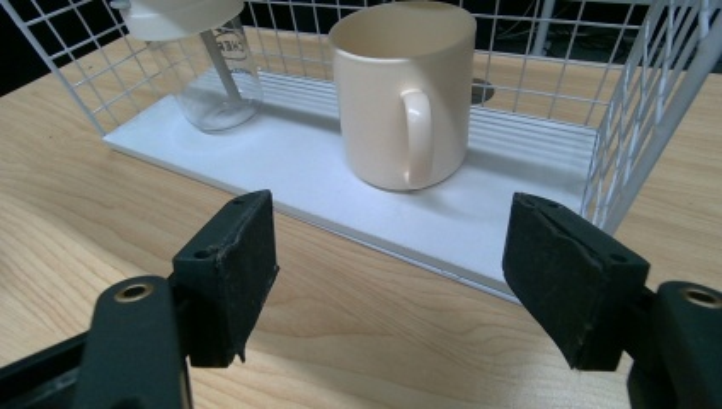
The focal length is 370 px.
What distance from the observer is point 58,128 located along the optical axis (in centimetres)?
39.7

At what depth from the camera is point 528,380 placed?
0.564ft

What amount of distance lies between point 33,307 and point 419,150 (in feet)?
0.86

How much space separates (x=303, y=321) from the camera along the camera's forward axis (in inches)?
8.13

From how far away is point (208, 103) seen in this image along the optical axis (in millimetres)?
293

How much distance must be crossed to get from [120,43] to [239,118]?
401mm

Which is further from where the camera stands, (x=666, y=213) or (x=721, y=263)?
(x=666, y=213)

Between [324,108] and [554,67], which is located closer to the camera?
[324,108]

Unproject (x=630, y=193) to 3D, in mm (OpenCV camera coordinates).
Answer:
(91, -4, 123)

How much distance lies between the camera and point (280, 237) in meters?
0.25

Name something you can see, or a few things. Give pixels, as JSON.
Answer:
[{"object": "clear glass jar", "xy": [212, 77]}]

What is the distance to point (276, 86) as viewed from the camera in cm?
36.5

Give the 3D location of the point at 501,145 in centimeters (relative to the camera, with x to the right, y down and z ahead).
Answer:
(10.0, -4.2, 26.3)

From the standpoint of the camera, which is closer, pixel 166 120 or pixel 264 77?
pixel 166 120

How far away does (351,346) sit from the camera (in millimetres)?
193

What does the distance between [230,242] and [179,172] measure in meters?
0.26

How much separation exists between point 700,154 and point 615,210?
197mm

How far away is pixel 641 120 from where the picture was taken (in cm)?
14.8
